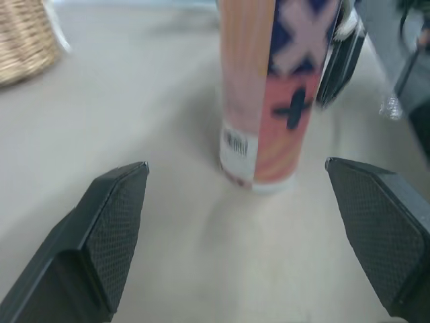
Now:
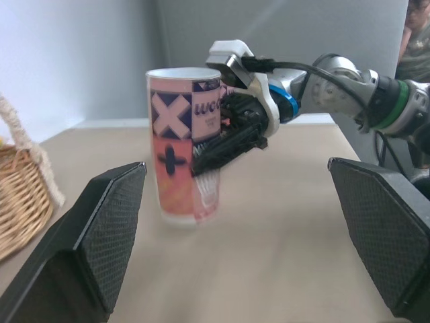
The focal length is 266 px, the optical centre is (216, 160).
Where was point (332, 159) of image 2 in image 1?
on the gripper
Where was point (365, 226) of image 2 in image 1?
on the gripper
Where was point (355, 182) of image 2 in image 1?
on the gripper
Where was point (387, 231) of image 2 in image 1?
on the gripper
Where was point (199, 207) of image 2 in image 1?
moved
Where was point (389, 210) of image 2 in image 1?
on the gripper
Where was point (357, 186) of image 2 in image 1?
on the gripper
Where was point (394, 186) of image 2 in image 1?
on the gripper
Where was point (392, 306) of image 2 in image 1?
on the gripper
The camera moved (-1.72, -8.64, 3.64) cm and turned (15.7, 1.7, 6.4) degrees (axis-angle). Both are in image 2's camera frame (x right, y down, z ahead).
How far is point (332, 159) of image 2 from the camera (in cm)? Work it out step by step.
In image 1: it moves with the camera, so can't triangulate
Depth ~ 10.6 cm
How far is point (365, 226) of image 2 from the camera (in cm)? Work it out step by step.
In image 1: it moves with the camera, so can't triangulate
Depth ~ 7.8 cm
